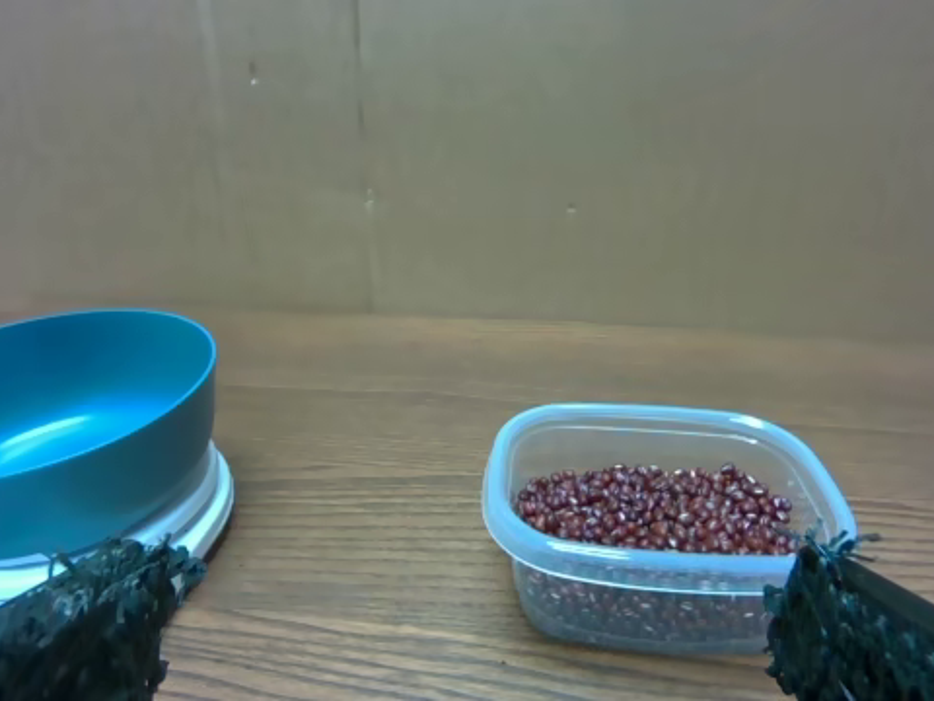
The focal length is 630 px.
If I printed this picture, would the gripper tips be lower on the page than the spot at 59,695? no
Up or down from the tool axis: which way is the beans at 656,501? down
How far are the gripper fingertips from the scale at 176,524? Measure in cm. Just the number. 27.8
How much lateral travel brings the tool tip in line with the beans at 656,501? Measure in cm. right by 8.7
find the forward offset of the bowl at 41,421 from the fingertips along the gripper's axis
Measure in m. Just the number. 0.247
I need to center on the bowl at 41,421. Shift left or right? left
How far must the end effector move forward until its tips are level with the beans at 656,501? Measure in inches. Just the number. 7.4
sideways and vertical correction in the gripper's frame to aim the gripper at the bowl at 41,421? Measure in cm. left by 26.4 and down by 12.4
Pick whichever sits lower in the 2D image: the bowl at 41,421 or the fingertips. the fingertips
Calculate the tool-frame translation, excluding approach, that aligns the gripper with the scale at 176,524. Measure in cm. left by 15.7 and down by 14.3
